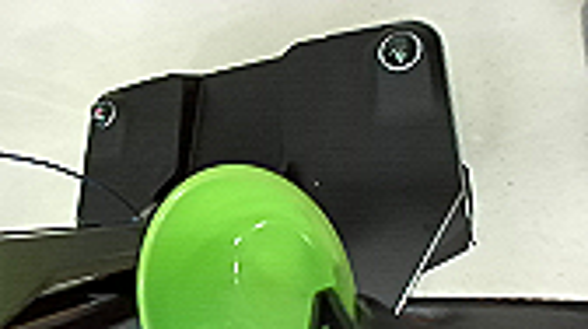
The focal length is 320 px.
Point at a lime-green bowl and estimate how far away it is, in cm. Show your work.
Location: (246, 253)
Endpoints: (141, 246), (341, 246)
Size in the image = 341 - 141 = 200 px
True size: about 11.1 cm
Distance from the camera = focal length * true size / size in the image = 320 * 11.1 / 200 = 17.8 cm
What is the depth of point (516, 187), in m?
0.609
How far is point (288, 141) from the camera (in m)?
0.452
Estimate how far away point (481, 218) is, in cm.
62.2
